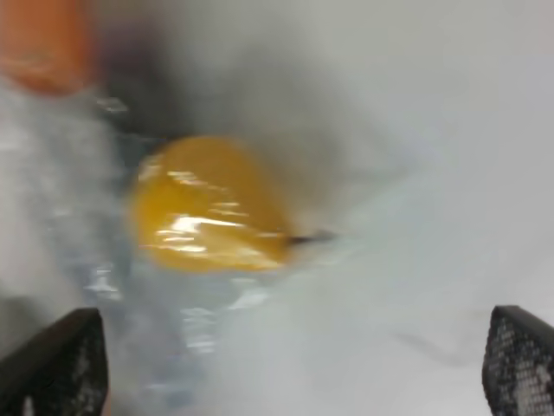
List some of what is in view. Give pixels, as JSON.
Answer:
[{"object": "pear", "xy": [208, 204]}]

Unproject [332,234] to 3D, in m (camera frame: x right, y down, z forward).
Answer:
(0.028, 0.013, 0.276)

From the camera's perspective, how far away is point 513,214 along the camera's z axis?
0.227 meters

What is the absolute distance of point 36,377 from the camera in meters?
0.098

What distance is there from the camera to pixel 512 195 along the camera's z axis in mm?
225

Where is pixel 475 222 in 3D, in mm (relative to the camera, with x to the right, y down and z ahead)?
(87, 6, 235)

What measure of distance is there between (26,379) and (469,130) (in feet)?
0.639

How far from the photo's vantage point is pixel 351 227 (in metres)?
0.269

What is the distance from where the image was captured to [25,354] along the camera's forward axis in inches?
3.80

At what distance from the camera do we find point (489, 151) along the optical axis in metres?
0.225

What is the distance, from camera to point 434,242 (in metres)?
0.247

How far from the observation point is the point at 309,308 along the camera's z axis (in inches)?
11.66

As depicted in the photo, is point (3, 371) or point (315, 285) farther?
point (315, 285)

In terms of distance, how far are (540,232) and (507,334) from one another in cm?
12.3

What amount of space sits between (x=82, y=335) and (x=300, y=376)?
215 mm

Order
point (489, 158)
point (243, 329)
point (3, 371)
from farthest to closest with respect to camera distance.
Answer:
point (243, 329) > point (489, 158) > point (3, 371)

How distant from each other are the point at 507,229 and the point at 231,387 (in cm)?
20.7

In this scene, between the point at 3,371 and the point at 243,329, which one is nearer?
the point at 3,371
